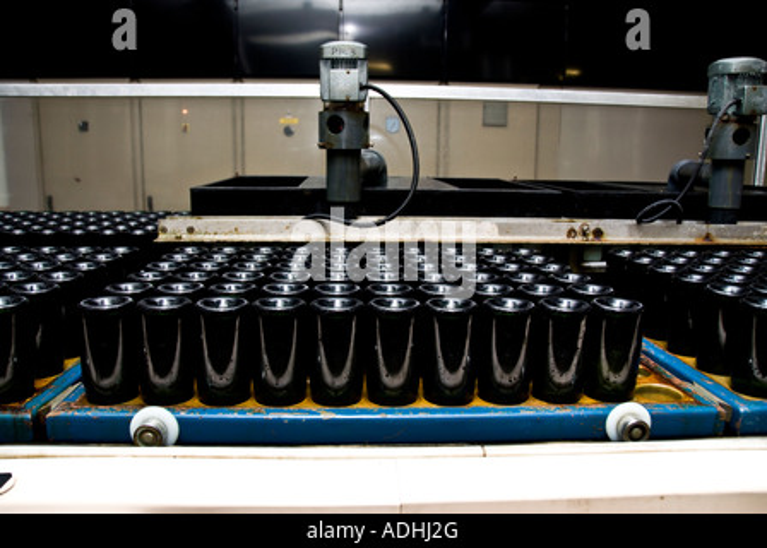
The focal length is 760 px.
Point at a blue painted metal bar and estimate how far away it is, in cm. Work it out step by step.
Location: (380, 423)
Endpoints: (47, 423), (719, 423)
Span in pixels = 719 − 47 = 672 px
True span ≈ 83.6 cm
Depth = focal length × true span ÷ span in pixels = 760 × 83.6 ÷ 672 = 94.5 cm
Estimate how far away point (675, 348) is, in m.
1.17
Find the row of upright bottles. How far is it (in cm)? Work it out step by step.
Location: (356, 327)
Endpoints: (84, 327), (639, 333)
Span in pixels = √((639 − 84)² + (333 − 327)²) = 555 px
True span ≈ 71.3 cm
Depth = focal length × true span ÷ span in pixels = 760 × 71.3 ÷ 555 = 97.6 cm
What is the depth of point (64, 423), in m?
0.94
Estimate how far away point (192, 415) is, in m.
0.94
